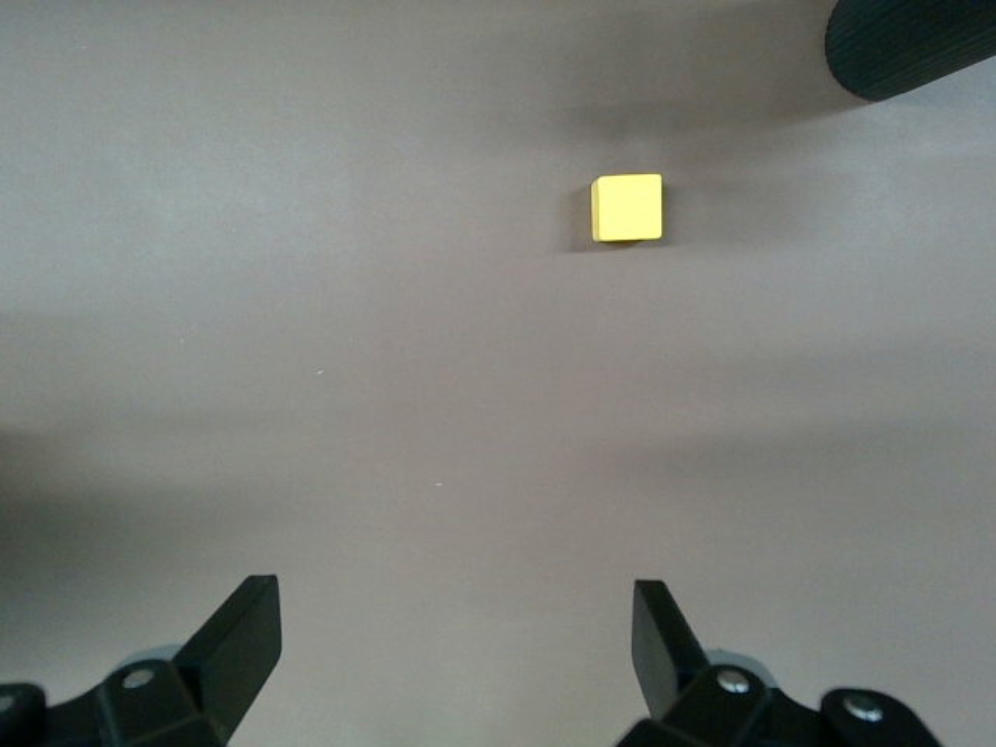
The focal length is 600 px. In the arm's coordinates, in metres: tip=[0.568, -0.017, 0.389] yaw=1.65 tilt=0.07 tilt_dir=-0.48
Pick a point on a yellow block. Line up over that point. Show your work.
Yellow block: at (627, 201)
Spot straight below the gripper: (501, 366)
Offset right in the image ≈ 0.101 m
Offset up in the image ≈ 0.138 m
Image right, in the arm's axes = (cos(yaw), sin(yaw)) = (cos(1.65), sin(1.65)) = (-0.079, 0.997)
Image up, in the arm's axes = (-sin(yaw), cos(yaw)) = (-0.997, -0.079)
Move = offset right × image right + offset up × image up = 0.101 × (-0.079, 0.997) + 0.138 × (-0.997, -0.079) = (-0.146, 0.090) m
Goal = tip + move = (0.568, -0.017) + (-0.146, 0.090) = (0.422, 0.073) m
Length of the move = √((-0.146)² + 0.090²) = 0.172 m
Lined up already (within 0.02 m)? 0.172 ≥ 0.02, so no
